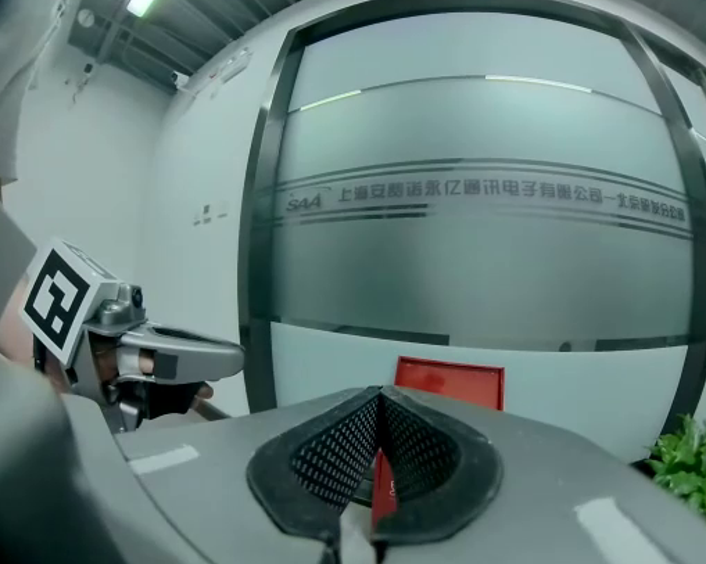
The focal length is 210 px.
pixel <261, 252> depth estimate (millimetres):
937
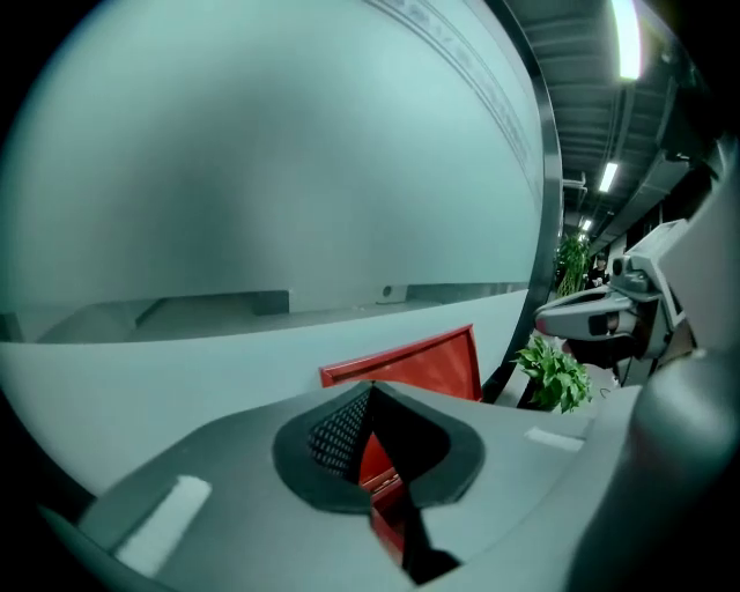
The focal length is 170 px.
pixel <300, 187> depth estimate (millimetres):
133
